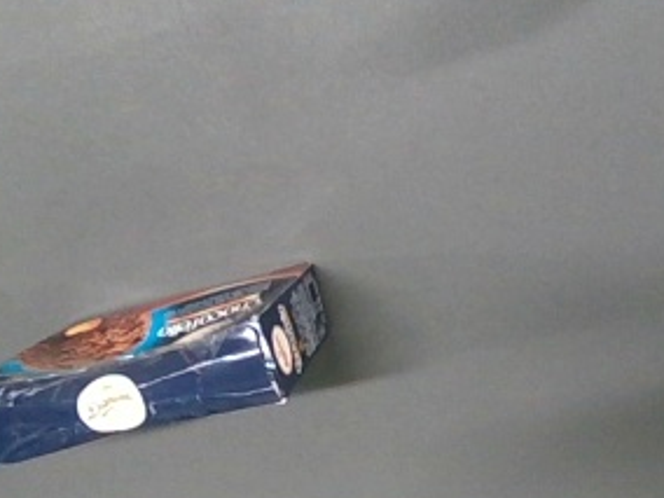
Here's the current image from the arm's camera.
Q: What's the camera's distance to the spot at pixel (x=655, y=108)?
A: approximately 469 millimetres
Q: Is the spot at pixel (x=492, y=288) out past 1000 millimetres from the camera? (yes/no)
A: no
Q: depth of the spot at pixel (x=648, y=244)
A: approximately 482 millimetres
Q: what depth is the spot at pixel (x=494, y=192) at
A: approximately 488 millimetres
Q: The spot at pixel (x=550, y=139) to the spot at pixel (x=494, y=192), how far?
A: approximately 41 millimetres
